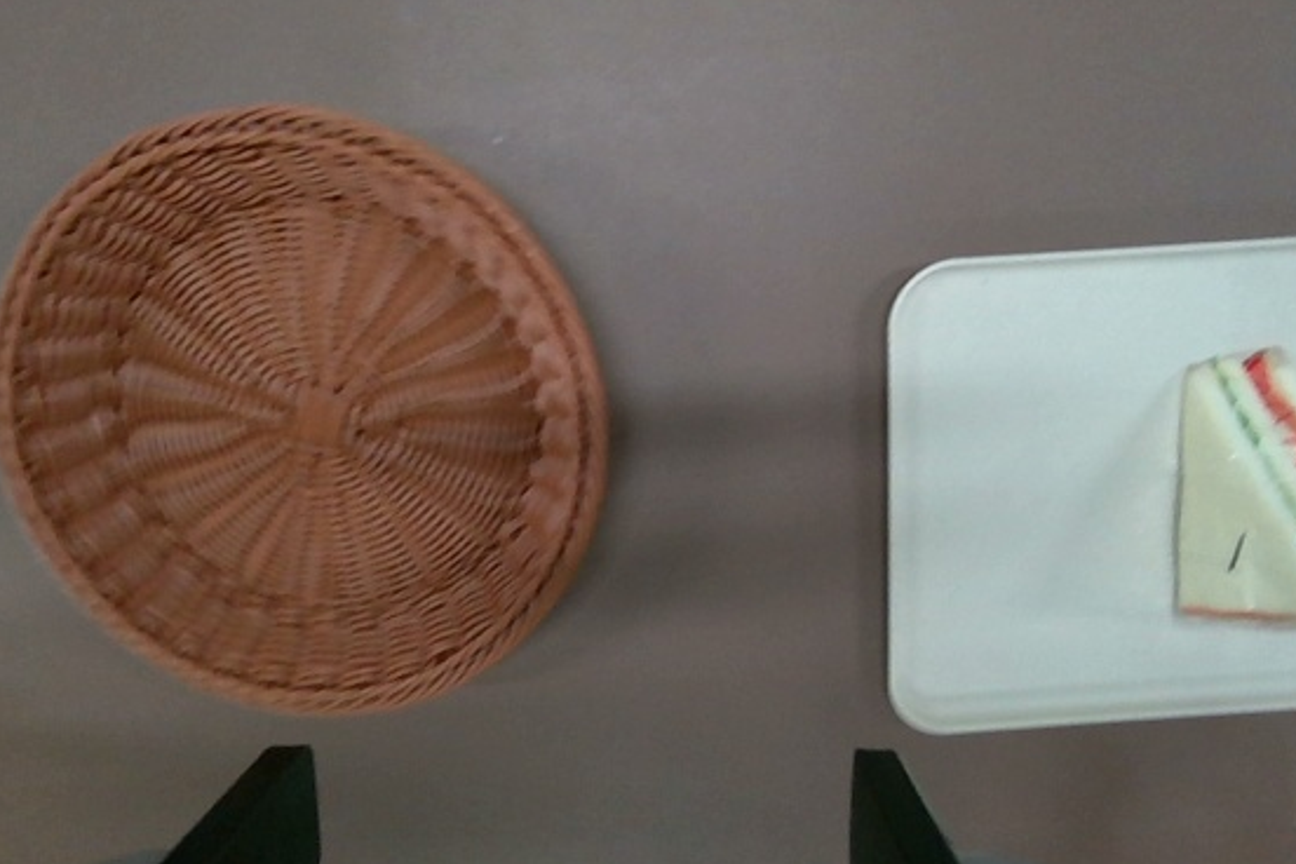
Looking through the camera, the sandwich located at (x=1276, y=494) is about 43.5 centimeters away.
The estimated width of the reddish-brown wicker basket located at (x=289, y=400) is 29.0 centimeters.
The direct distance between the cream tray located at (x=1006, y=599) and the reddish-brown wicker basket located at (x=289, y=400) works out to 40.5 centimeters.
